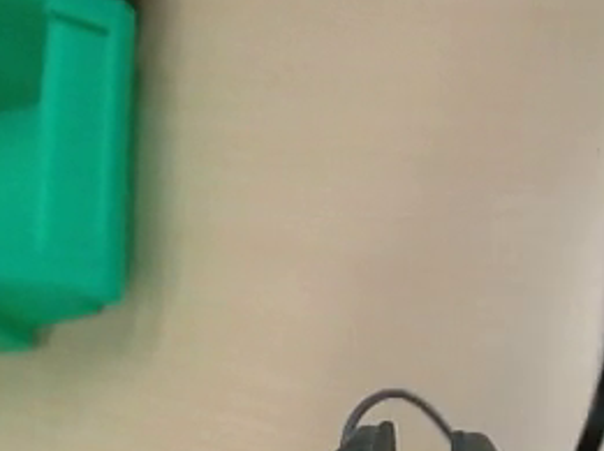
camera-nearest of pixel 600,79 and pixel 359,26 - pixel 600,79
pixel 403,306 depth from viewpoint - 0.295 meters
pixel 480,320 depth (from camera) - 0.282 meters
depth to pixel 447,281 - 0.293 meters
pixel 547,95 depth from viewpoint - 0.307 meters
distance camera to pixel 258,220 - 0.333 meters
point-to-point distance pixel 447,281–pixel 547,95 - 0.073 meters
